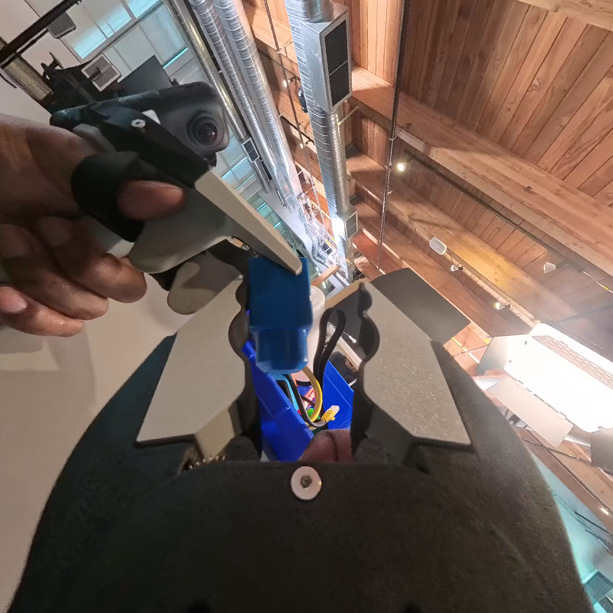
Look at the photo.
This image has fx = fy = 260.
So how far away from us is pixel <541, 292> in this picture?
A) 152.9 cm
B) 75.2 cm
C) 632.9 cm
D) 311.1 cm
D
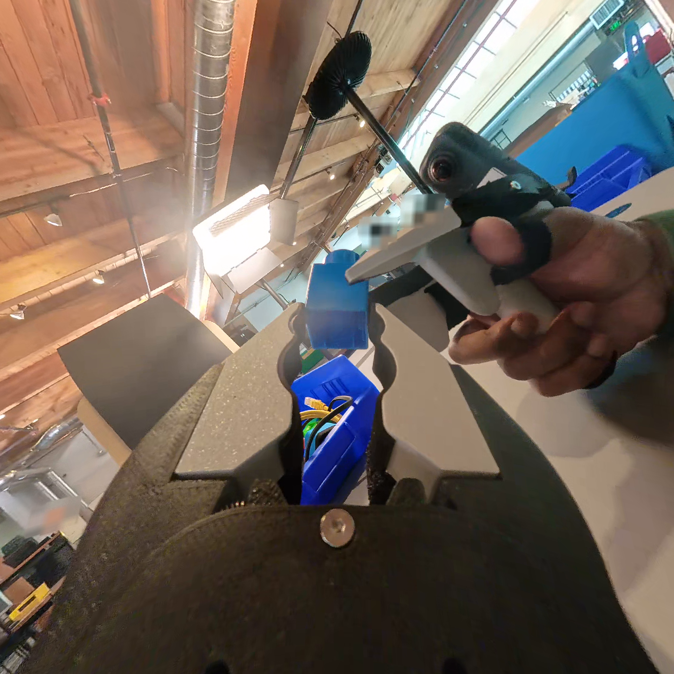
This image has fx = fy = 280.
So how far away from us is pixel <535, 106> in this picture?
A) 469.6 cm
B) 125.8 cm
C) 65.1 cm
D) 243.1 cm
A
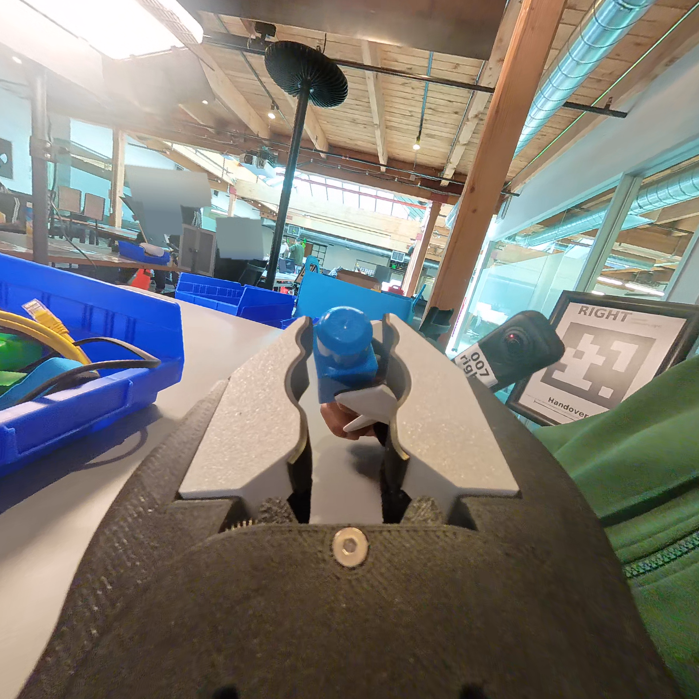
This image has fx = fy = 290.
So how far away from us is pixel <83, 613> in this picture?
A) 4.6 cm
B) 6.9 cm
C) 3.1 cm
A
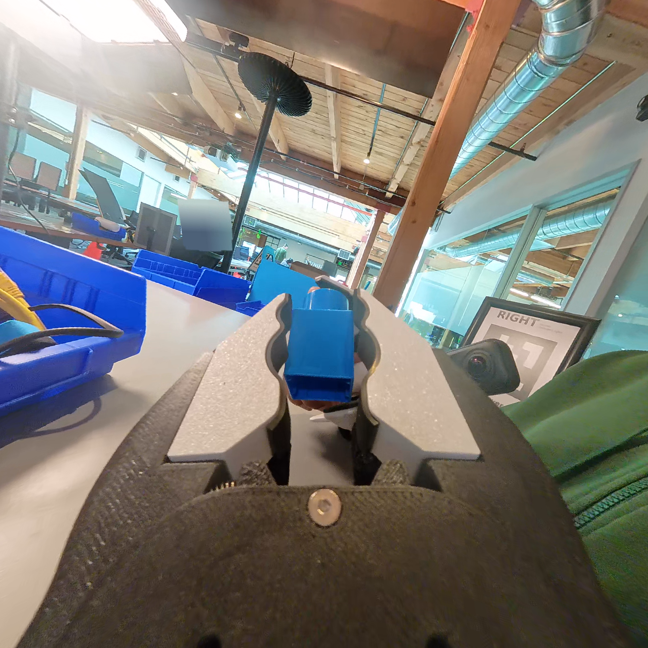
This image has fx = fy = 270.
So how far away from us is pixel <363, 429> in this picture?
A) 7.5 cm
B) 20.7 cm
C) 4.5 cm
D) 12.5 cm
A
